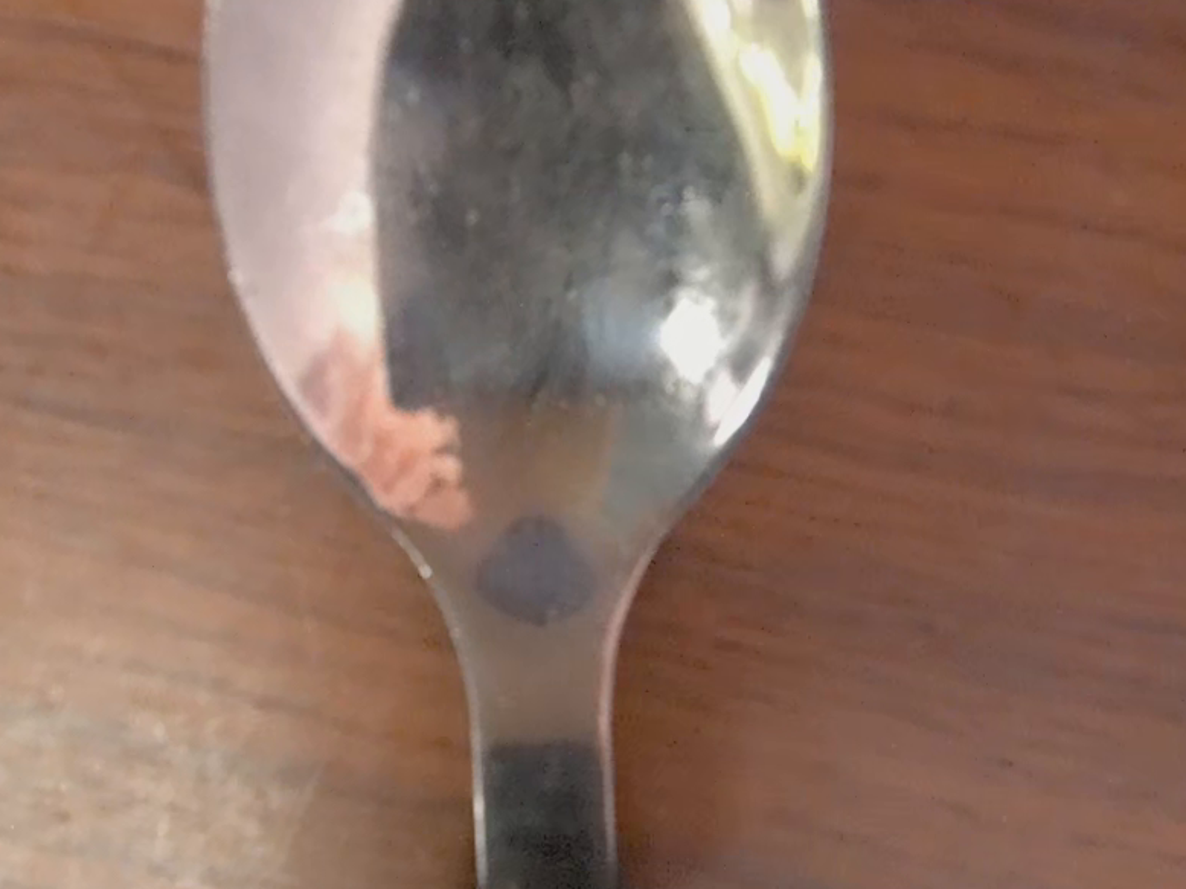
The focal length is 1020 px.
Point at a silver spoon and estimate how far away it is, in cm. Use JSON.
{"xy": [517, 35], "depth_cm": 7.8}
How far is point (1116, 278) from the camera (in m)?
0.087
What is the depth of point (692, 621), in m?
0.096
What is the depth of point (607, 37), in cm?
7.7
